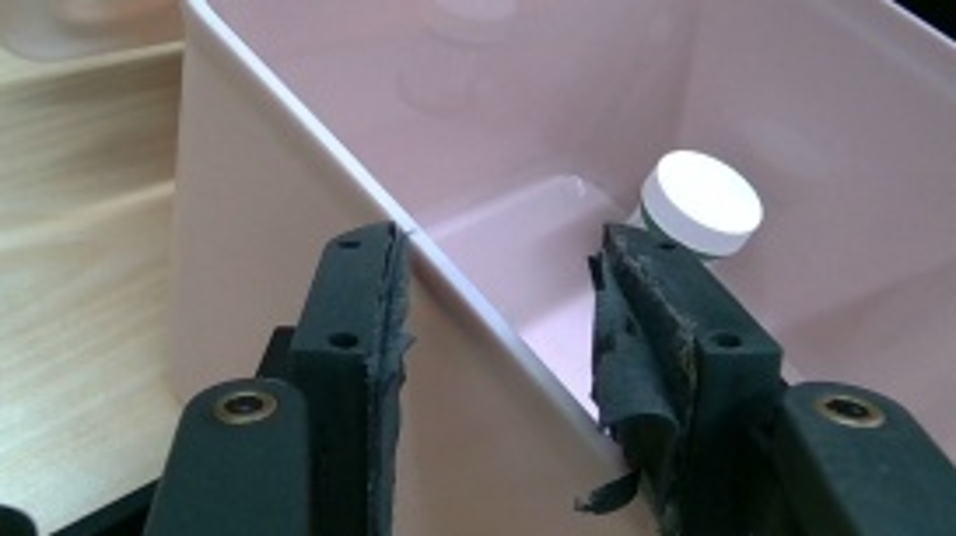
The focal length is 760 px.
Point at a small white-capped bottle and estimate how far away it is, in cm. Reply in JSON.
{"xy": [698, 197], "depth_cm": 26.0}
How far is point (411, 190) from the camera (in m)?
0.271
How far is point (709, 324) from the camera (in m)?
0.078
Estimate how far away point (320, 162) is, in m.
0.111
